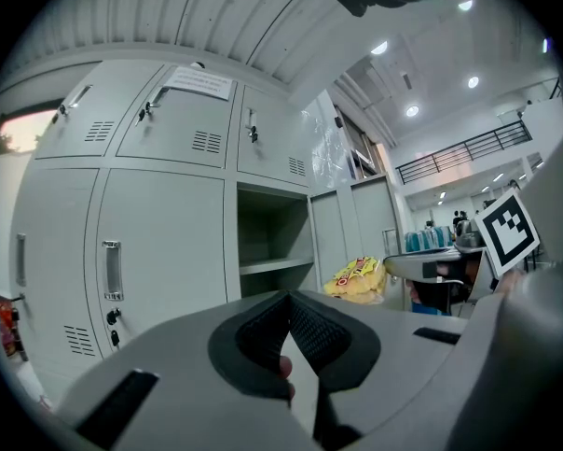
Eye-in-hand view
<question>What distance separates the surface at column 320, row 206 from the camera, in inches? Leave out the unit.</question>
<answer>17.3</answer>
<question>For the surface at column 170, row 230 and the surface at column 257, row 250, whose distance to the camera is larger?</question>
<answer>surface at column 257, row 250</answer>
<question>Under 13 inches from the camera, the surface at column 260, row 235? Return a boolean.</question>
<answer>false</answer>
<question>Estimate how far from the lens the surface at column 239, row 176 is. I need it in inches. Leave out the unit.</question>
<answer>12.9</answer>
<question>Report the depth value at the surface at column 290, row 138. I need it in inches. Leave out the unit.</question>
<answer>18.2</answer>
